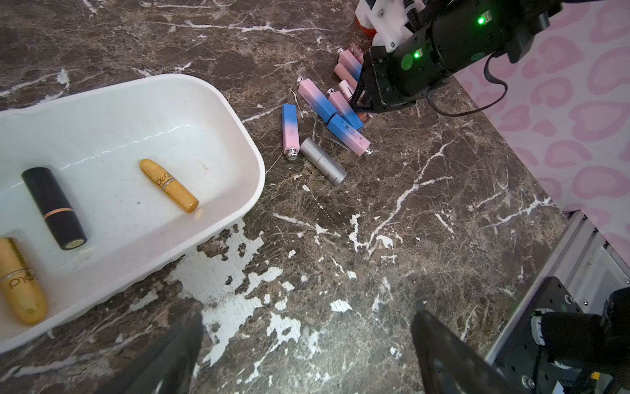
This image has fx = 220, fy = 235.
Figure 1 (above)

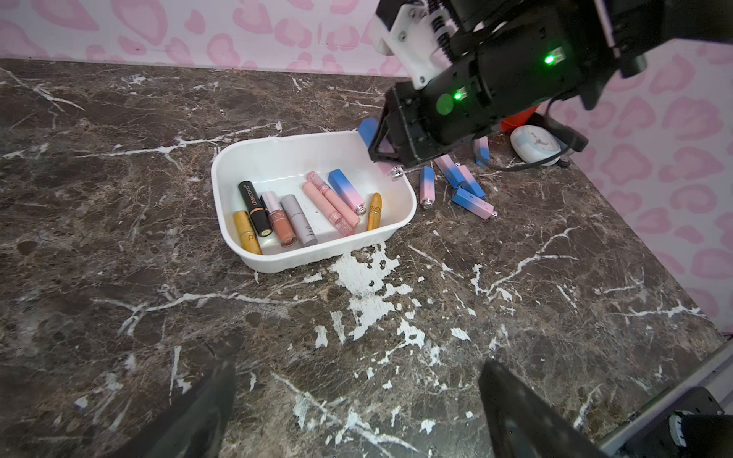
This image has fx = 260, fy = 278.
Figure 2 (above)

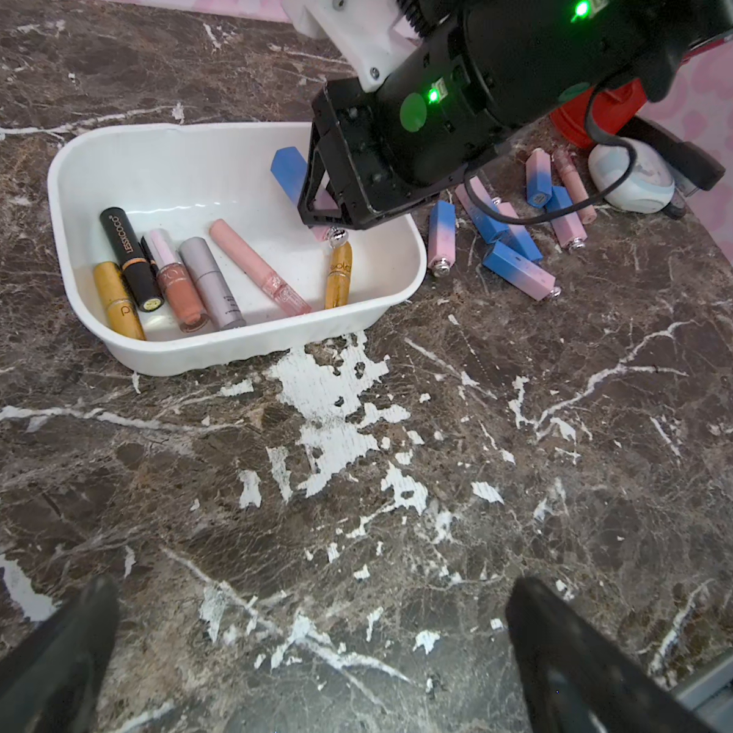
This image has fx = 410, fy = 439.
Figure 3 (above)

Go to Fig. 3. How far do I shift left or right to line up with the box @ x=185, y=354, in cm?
7.7 cm to the left or so.
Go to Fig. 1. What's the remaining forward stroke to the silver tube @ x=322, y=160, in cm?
Estimated 23.2 cm.
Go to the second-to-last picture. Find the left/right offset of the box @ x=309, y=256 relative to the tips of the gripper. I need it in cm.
Close to 5.8 cm to the left.
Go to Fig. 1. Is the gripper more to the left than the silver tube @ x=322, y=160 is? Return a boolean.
True
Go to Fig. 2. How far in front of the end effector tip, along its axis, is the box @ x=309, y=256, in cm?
19.0 cm.
